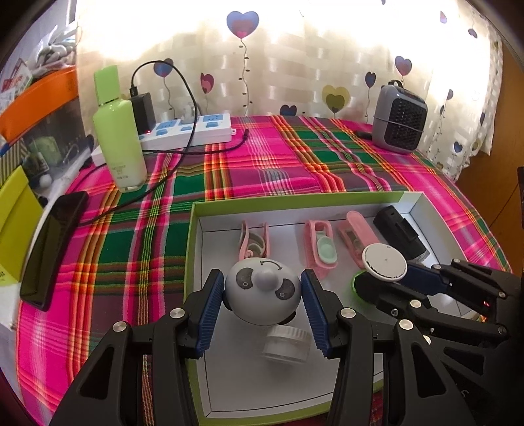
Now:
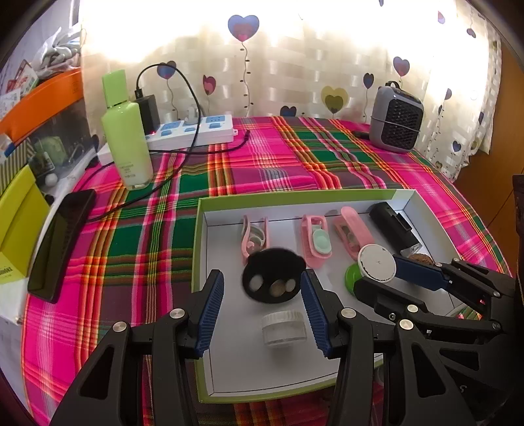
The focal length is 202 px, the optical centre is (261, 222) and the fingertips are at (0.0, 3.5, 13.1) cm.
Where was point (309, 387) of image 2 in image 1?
[311, 410]
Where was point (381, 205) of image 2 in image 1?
[387, 208]
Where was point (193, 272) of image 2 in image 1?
[186, 283]
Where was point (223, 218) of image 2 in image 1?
[219, 223]
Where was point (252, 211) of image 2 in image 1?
[251, 216]
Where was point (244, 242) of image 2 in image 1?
[242, 251]
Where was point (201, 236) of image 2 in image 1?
[195, 243]
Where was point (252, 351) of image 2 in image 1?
[251, 369]
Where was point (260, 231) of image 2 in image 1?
[259, 238]
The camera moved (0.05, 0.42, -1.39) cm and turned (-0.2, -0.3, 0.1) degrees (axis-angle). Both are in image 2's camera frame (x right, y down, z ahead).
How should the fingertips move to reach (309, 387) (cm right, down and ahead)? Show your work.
Same point in image 1: (311, 410)
Lens distortion: too large to triangulate
Estimated depth ≈ 7.6 cm
Right of the camera ≈ 2.5 cm
Down from the camera ≈ 8.5 cm
Offset = (right, down, depth) − fingertips = (2.5, 8.5, 7.6) − (0.0, 3.5, 13.1) = (2.5, 5.0, -5.5) cm
Is that point where the fingertips would close? no
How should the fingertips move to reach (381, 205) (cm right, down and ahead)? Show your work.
Same point in image 1: (387, 208)
Lens distortion: too large to triangulate
Estimated depth ≈ 18.6 cm
Right of the camera ≈ 12.6 cm
Down from the camera ≈ -1.8 cm
Offset = (right, down, depth) − fingertips = (12.6, -1.8, 18.6) − (0.0, 3.5, 13.1) = (12.6, -5.3, 5.5) cm
Is that point where the fingertips would close? no
